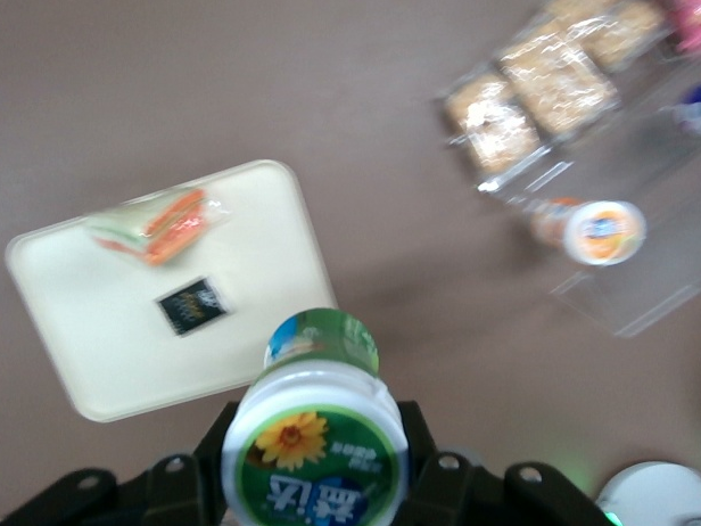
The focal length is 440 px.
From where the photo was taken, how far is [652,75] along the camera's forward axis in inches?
19.65

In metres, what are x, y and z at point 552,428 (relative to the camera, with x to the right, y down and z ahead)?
(0.277, 0.228, 0.594)

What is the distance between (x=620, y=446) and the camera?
597 millimetres

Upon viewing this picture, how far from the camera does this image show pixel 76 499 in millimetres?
93

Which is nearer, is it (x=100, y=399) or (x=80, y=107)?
(x=80, y=107)

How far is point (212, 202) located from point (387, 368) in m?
0.31

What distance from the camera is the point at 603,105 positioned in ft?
1.51

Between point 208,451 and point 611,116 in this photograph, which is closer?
point 208,451

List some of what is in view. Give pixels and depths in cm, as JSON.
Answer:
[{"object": "green gum", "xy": [314, 460], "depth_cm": 12.1}]

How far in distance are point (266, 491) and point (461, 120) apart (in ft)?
1.42

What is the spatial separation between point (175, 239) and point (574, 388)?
542mm

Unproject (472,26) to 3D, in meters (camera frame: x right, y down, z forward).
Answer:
(0.139, -0.268, 0.496)

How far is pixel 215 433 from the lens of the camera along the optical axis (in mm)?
124

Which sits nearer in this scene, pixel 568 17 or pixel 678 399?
pixel 568 17

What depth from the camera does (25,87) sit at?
0.52 m

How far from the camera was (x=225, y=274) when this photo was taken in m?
0.56

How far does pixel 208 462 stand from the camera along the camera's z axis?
11.2 centimetres

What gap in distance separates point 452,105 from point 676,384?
47.8 cm
